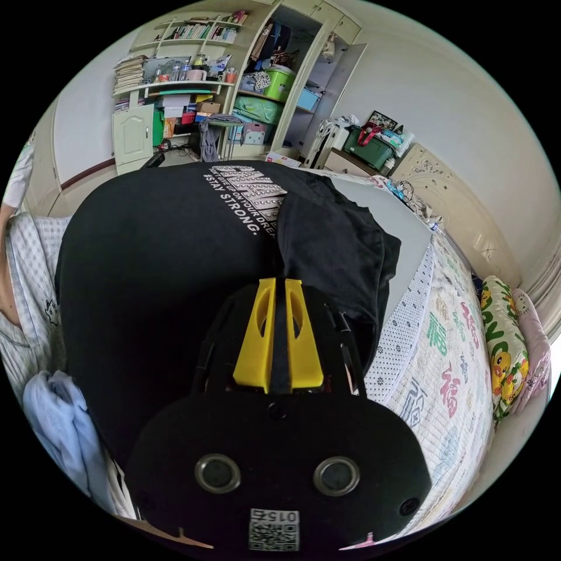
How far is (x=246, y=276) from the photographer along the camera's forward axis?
0.19 metres

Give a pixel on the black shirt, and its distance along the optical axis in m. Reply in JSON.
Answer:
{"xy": [163, 263], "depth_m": 0.164}

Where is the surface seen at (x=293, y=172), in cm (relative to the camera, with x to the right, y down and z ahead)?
(3.9, -35.2, 45.1)

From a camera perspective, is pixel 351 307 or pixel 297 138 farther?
pixel 297 138

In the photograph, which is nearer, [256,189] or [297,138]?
[256,189]

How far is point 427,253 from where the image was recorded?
0.51 meters

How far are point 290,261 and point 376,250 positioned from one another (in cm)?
20.1

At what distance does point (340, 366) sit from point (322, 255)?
20.5 cm

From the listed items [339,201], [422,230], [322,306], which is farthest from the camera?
[422,230]

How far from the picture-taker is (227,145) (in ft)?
4.84

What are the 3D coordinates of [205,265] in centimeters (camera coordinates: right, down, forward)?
(-8.9, -2.2, 18.2)

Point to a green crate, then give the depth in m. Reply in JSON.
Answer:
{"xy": [368, 149], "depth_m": 1.277}

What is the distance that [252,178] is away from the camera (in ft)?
1.12

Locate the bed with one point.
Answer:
(444,362)

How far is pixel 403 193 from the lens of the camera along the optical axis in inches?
43.58

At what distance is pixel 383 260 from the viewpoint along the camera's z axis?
279 mm

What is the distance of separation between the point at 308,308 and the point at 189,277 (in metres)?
0.14

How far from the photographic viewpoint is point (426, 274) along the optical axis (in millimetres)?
393

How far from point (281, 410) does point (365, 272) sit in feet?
0.85

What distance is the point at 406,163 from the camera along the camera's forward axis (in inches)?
48.13
